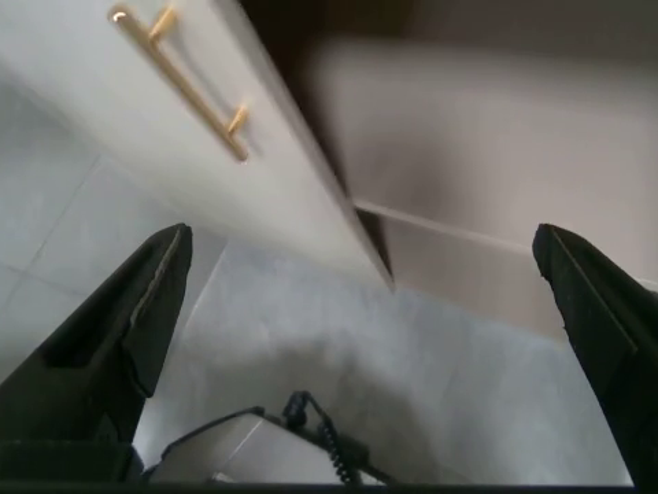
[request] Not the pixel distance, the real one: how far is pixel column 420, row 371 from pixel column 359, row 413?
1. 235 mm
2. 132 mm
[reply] 2
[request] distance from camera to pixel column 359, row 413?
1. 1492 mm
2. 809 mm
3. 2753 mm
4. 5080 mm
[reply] 2
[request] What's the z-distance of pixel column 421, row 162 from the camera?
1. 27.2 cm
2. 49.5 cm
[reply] 2
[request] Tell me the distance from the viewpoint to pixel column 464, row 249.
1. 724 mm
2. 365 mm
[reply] 1
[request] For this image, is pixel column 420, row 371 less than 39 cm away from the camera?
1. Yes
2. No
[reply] 2
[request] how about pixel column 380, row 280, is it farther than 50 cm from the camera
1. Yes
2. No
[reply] 1
